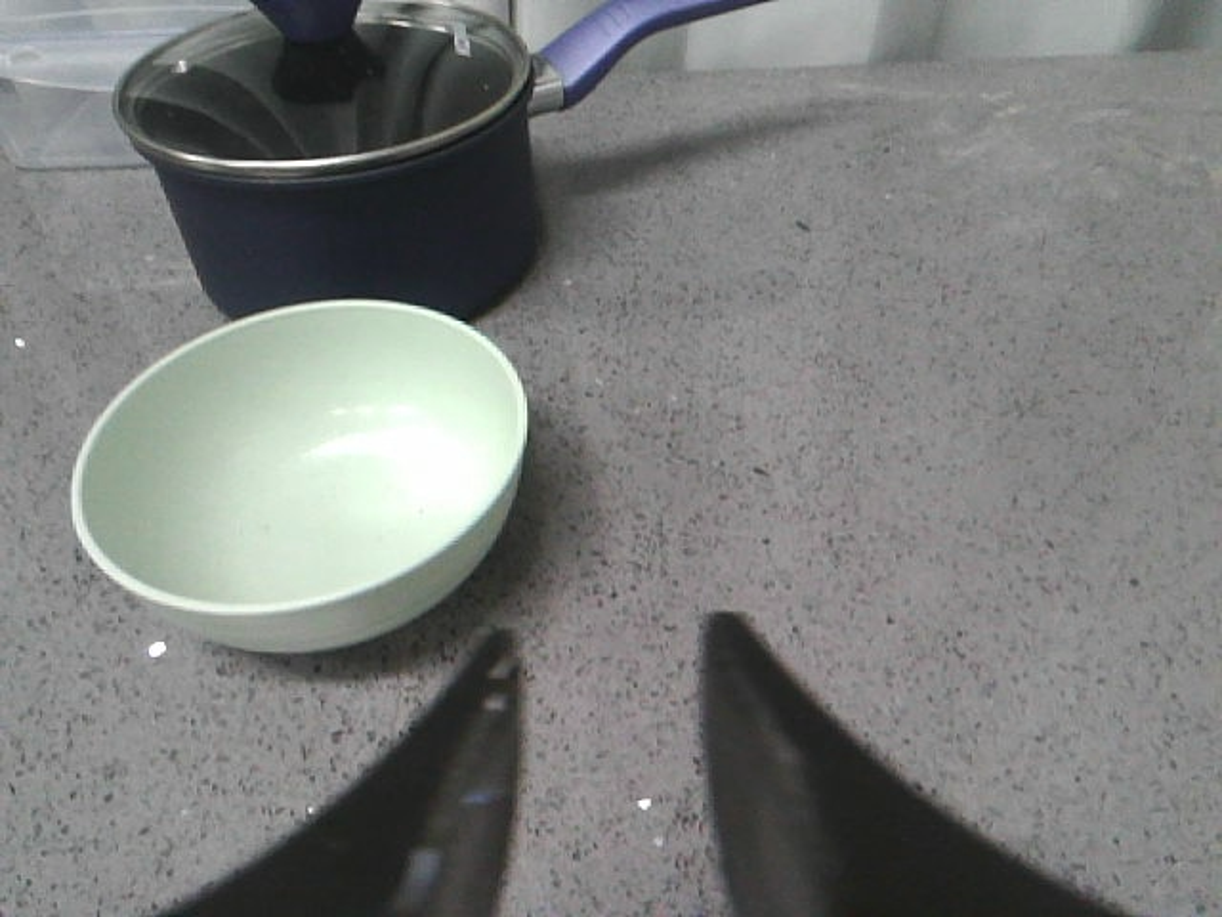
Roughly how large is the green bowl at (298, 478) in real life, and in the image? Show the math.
Physical span: about 13.1 cm
Opposite edges: (73, 475), (518, 475)
Span in the image = 518 - 73 = 445 px
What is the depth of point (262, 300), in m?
0.396
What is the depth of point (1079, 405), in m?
0.370
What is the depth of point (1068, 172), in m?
0.499
